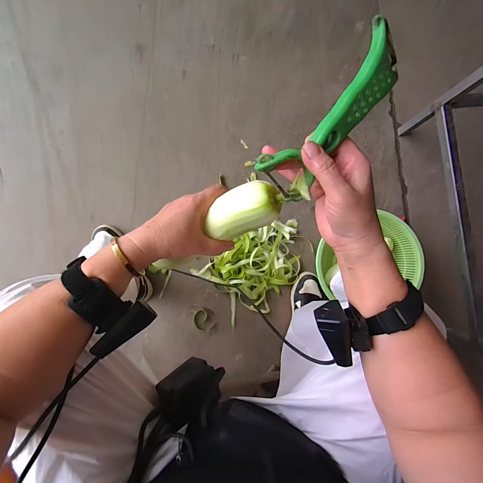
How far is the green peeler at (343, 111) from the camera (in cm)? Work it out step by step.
Opposite edges: (386, 18), (259, 171)
Actual size ≈ 19.3 cm
Size in the image = √((386 - 259)² + (171 - 18)²) = 199 px
Focal length ≈ 260 px
Distance = focal length · actual size / size in the image = 260 · 19.3 / 199 = 25.2 cm
